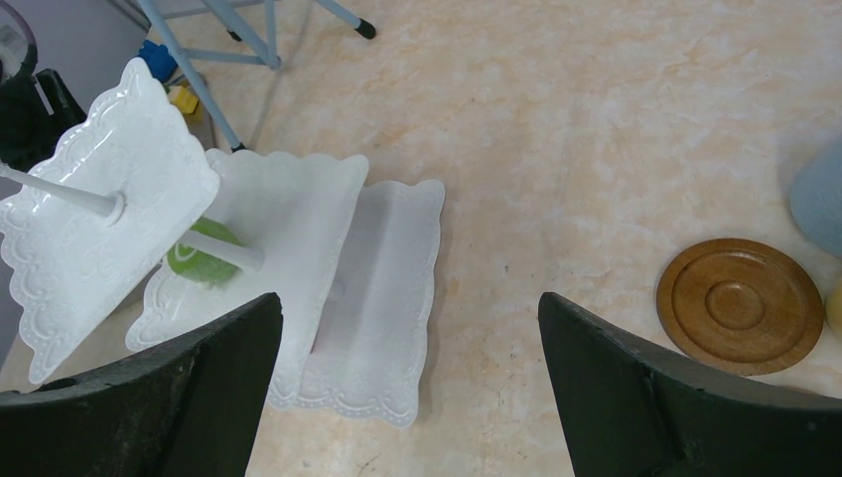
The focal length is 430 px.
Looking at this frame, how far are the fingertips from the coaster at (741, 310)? Approx. 323 mm.
